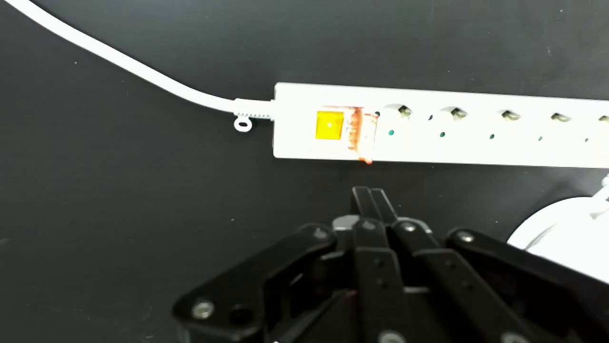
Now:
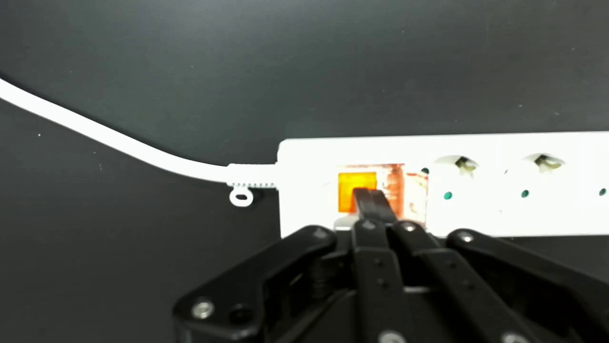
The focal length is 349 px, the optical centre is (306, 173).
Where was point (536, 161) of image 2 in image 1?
[452, 112]
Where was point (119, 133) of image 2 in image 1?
[145, 66]
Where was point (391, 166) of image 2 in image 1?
[354, 109]
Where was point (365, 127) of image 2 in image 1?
[338, 77]
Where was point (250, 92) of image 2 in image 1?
[253, 41]
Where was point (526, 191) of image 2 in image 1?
[443, 133]
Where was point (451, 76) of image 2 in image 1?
[403, 44]
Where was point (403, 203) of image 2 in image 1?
[359, 135]
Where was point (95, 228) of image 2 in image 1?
[120, 142]
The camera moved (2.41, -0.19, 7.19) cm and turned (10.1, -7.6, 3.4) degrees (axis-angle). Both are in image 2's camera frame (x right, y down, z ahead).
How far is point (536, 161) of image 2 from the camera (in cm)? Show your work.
In image 1: (452, 112)
Lens distortion: small
Without the rotation = (452, 112) rotated by (-10.1, 7.6, -3.4) degrees = (504, 162)
Parallax in x = 504 − 536 = -32 px
Pixels from centre = 504 − 306 = 198 px
Depth = (focal length × move right − pixels from centre × move ahead) ÷ parallax = (349 × 2.41 − 198 × 7.19) ÷ (-32) = (841.09 − 1423.62) ÷ (-32) = -582.53 ÷ (-32) = 18.2 cm
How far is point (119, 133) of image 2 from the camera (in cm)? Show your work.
In image 1: (145, 66)
Lens distortion: small
Without the rotation = (145, 66) rotated by (-10.1, 7.6, -3.4) degrees = (199, 142)
Parallax in x = 199 − 119 = 80 px
Pixels from centre = 199 − 306 = -107 px
Depth = (focal length × move right − pixels from centre × move ahead) ÷ parallax = (349 × 2.41 − (-107) × 7.19) ÷ 80 = (841.09 − (-769.33)) ÷ 80 = 1610.42 ÷ 80 = 20.1 cm
